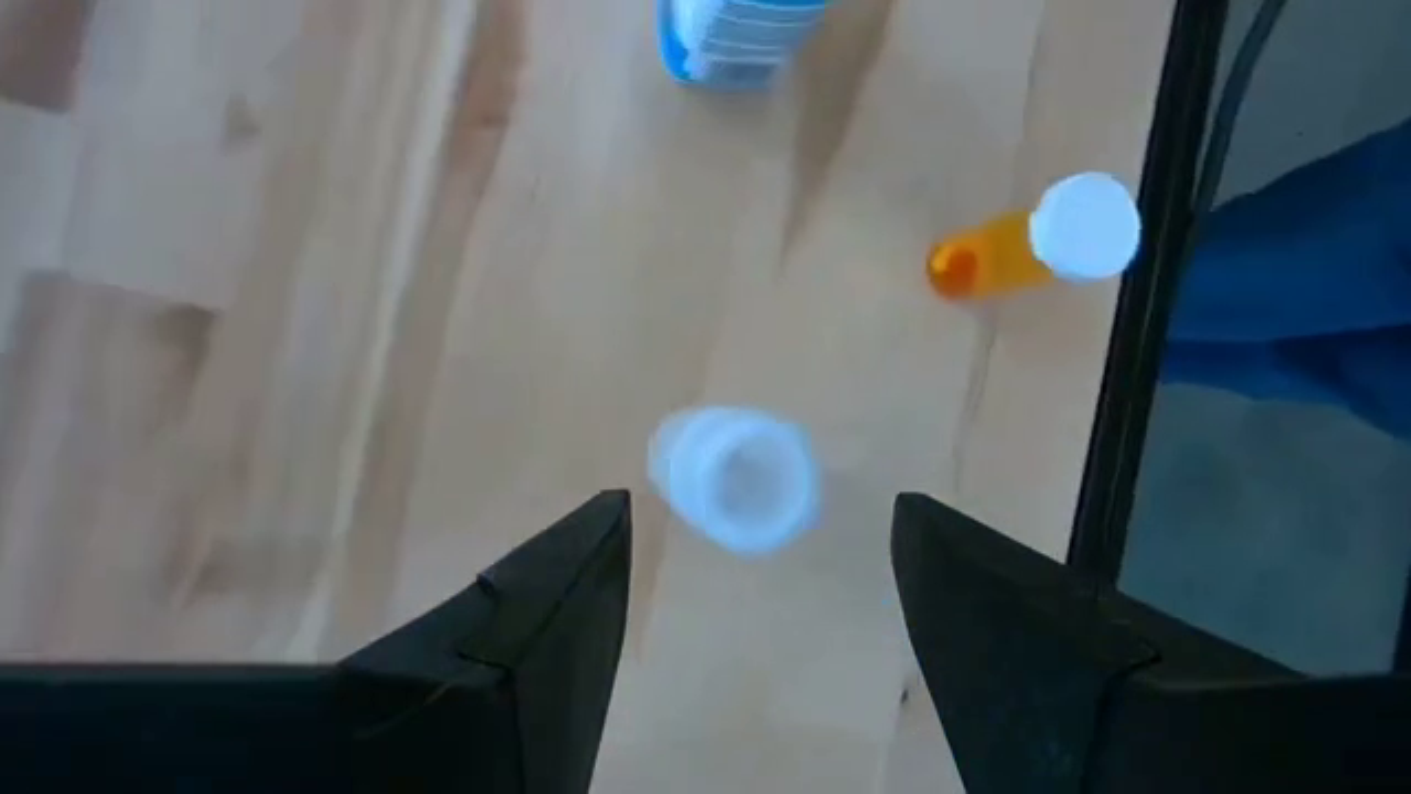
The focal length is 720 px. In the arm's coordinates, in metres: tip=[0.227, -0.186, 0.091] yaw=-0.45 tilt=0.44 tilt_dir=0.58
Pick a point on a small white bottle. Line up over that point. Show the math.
Small white bottle: pixel (733, 470)
Going straight down, the gripper lands at: (657, 473)
Error right in the picture ~ 0.024 m
Error up in the picture ~ 0.001 m
Picture right, in the arm's axes = (cos(yaw), sin(yaw)) = (cos(-0.45), sin(-0.45)) = (0.900, -0.435)
Picture up, in the arm's axes = (-sin(yaw), cos(yaw)) = (0.435, 0.900)
Move = error right * picture right + error up * picture up = 0.024 * (0.900, -0.435) + 0.001 * (0.435, 0.900) = (0.022, -0.010) m
Goal = tip + move = (0.227, -0.186) + (0.022, -0.010) = (0.249, -0.196) m
Distance to move = sqrt(0.022**2 + (-0.010)**2) = 0.024 m
Already lined up (within 0.02 m)? 0.024 >= 0.02, so no
